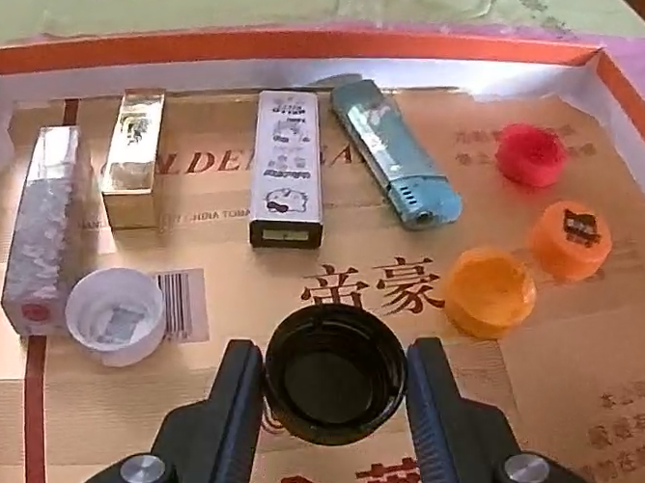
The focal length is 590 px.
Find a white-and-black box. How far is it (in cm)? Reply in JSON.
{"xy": [286, 171], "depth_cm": 21.5}
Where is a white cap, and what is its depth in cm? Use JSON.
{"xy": [114, 310], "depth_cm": 17.6}
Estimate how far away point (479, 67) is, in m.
0.279
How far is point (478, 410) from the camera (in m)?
0.096
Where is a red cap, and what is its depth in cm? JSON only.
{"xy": [533, 153], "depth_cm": 24.4}
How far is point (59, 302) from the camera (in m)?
0.163
